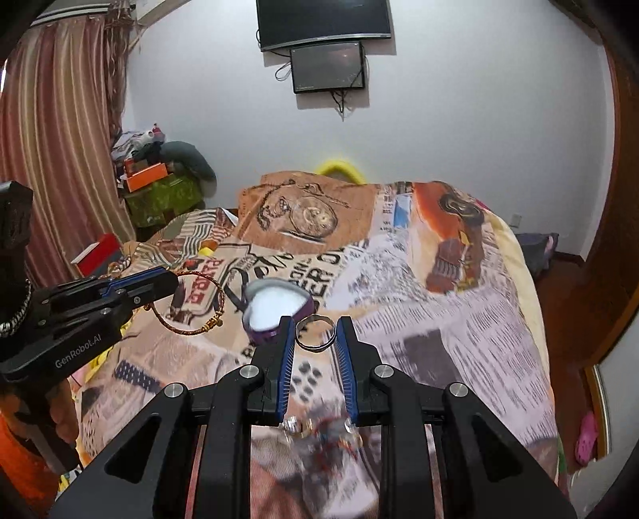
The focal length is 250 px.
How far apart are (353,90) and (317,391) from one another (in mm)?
1396

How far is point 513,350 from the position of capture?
228mm

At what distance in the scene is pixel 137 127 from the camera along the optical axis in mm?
1510

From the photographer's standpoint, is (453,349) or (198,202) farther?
(198,202)

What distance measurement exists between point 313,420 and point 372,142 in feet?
4.56

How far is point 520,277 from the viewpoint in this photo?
39.4cm

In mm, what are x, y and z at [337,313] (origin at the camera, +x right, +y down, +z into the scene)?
(36, 69, 335)

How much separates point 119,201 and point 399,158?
6.226 feet

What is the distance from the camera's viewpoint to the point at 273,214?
63.6 cm

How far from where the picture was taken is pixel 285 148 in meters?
1.40

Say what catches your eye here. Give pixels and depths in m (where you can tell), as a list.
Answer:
- purple heart-shaped box (276,309): 0.329 m
- bedspread (439,319): 0.284 m
- silver ring (315,333)

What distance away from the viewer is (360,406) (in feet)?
0.22

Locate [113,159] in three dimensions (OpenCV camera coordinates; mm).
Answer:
(-1493, -788, 1280)

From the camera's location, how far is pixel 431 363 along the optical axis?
0.776 ft

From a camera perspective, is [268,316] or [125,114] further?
[125,114]

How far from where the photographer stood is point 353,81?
39.76 inches

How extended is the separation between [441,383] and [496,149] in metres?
1.46

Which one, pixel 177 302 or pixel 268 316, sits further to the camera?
pixel 177 302
